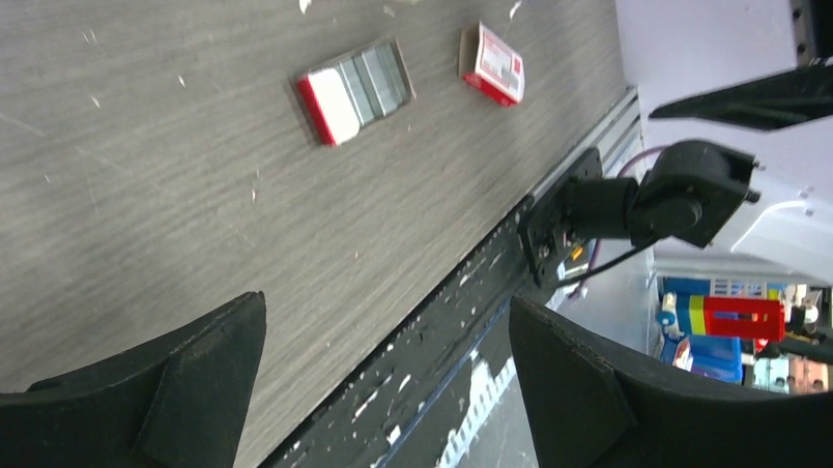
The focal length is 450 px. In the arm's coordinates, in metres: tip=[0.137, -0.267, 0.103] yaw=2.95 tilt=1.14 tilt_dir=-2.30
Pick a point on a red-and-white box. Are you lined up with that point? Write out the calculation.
Red-and-white box: pixel (489, 61)
Spot straight below the gripper: (246, 292)
Error right in the picture ≈ 0.180 m
Error up in the picture ≈ 0.161 m
Picture right, in the arm's axes = (cos(yaw), sin(yaw)) = (cos(2.95), sin(2.95)) = (-0.982, 0.190)
Picture up, in the arm's axes = (-sin(yaw), cos(yaw)) = (-0.190, -0.982)
Move = error right × picture right + error up × picture up = 0.180 × (-0.982, 0.190) + 0.161 × (-0.190, -0.982) = (-0.207, -0.124) m
New position = tip + move = (0.137, -0.267) + (-0.207, -0.124) = (-0.070, -0.391) m
Length of the move = √((-0.207)² + (-0.124)²) = 0.241 m
Lined up (within 0.02 m)? 0.241 ≥ 0.02, so no
